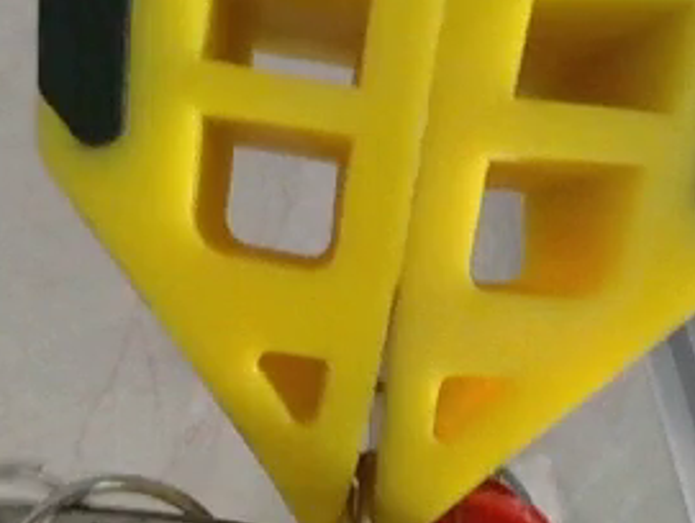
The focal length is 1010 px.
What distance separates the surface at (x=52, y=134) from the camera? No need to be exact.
6 cm
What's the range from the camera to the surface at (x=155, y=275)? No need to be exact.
7 cm
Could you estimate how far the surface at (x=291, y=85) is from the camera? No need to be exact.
6 cm
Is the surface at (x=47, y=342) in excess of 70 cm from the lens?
no
